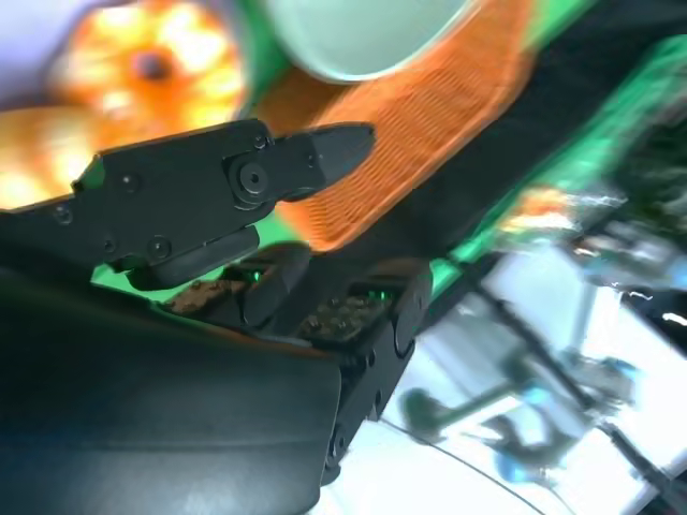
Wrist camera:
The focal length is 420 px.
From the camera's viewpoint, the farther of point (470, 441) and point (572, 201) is point (470, 441).
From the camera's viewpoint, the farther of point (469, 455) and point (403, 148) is point (469, 455).
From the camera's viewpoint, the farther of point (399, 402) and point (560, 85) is point (399, 402).
